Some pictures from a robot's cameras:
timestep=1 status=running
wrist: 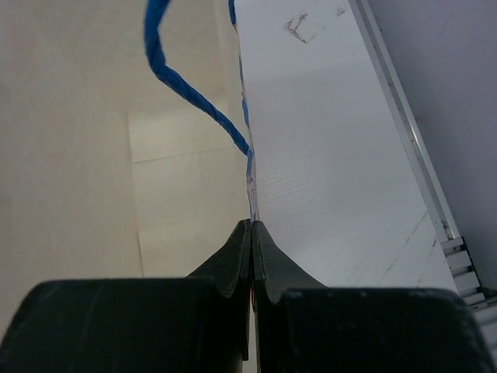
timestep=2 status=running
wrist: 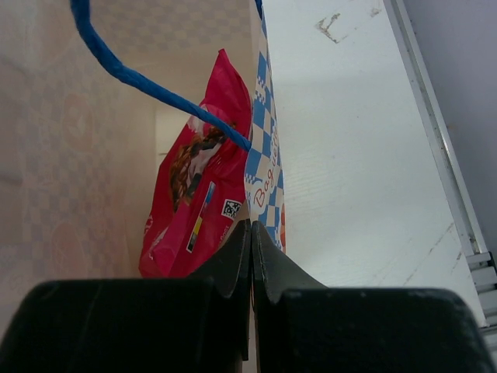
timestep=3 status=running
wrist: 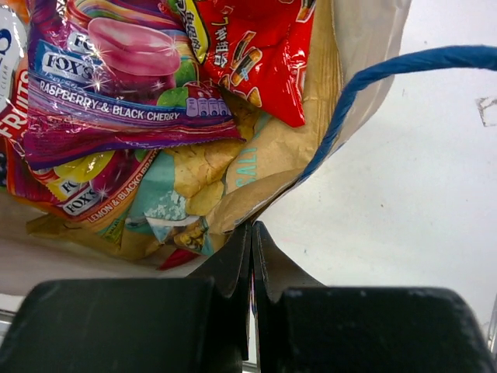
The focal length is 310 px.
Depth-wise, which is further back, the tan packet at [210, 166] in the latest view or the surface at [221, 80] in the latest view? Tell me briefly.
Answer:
the tan packet at [210, 166] in the latest view
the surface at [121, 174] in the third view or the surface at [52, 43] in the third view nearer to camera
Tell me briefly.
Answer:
The surface at [52, 43] in the third view is nearer the lens.
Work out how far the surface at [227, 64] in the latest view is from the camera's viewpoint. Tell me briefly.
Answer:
Roughly 17.7 cm.
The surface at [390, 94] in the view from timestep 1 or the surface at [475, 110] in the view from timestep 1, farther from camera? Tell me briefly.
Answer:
The surface at [390, 94] in the view from timestep 1, I'd say.
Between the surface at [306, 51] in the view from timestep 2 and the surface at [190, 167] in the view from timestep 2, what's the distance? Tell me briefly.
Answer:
Just about 28.6 cm.
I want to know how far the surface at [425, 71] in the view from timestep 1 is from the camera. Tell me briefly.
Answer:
Roughly 42.8 cm.
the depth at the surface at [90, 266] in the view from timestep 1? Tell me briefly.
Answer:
39.4 cm.
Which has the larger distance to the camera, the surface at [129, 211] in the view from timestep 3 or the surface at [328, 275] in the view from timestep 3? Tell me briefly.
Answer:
The surface at [328, 275] in the view from timestep 3 is more distant.
